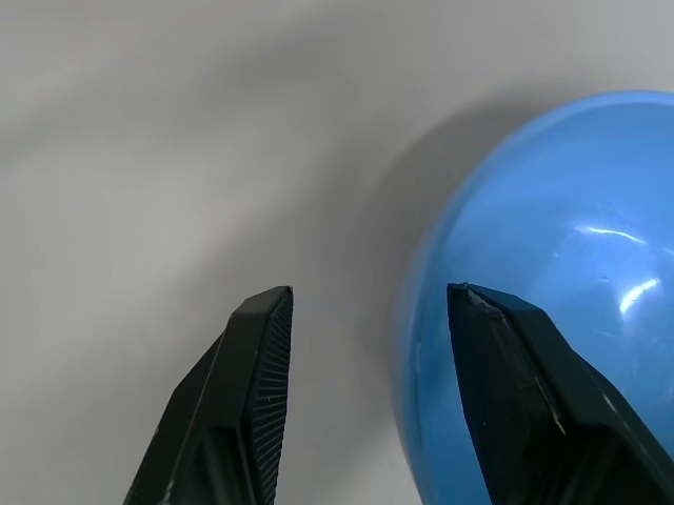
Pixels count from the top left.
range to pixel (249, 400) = 2.5 in
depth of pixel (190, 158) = 5.2 in
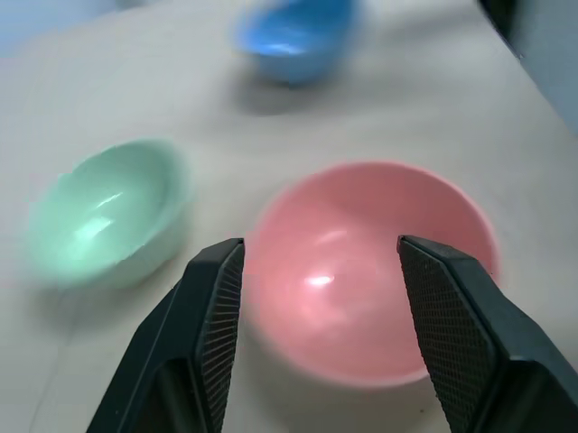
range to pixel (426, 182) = 8.6 in
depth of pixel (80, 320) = 11.2 in
